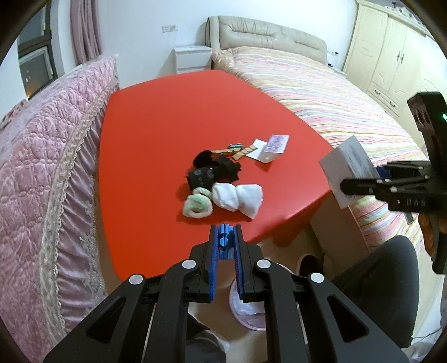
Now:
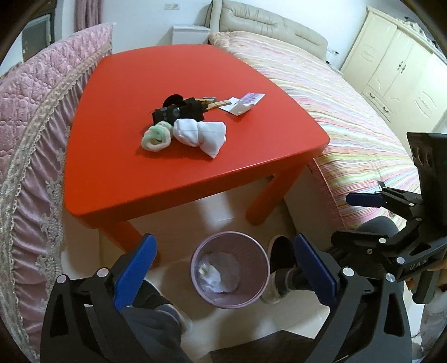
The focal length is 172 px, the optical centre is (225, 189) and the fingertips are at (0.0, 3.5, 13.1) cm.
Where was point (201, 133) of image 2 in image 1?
[241, 200]
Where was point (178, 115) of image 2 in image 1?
[212, 177]
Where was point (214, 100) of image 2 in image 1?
[240, 148]
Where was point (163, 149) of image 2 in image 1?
[205, 216]
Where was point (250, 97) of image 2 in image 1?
[275, 141]
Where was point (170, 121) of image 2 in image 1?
[207, 186]
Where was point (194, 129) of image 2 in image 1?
[234, 197]
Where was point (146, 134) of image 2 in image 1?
[187, 203]
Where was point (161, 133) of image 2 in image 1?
[203, 203]
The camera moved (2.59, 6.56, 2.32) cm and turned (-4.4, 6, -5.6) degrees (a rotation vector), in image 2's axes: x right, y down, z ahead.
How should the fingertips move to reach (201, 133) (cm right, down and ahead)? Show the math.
Match in image 1: (241, 200)
Lens distortion: small
Corrected for the turn = (241, 200) rotated by (4.4, -6, 5.6) degrees = (222, 187)
Shift in y = 187 - 133 = 54 px
Pixels from centre = 187 - 189 = -2 px
Depth = (focal length * move down - pixels from centre * move ahead) / shift = (172 * 6.56 - (-2) * 2.32) / 54 = (1128.32 - (-4.64)) / 54 = 1132.96 / 54 = 21.0 cm
Right of the camera ~ -3.0 cm
Down from the camera ~ -7.0 cm
From the fingertips = (right, down, depth) - fingertips = (-3.0, -7.0, 21.0) - (0.0, 3.5, 13.1) = (-3.0, -10.5, 7.9) cm
Is that point where the fingertips would close? no
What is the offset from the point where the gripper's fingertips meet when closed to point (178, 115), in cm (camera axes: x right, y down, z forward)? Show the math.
Match in image 1: (212, 177)
Lens distortion: too large to triangulate
Depth by eye ~ 22.9 cm
Right of the camera ~ -6.9 cm
Down from the camera ~ -10.8 cm
From the fingertips = (right, down, depth) - fingertips = (-6.9, -10.8, 22.9) - (0.0, 3.5, 13.1) = (-6.9, -14.3, 9.8) cm
Is that point where the fingertips would close? no
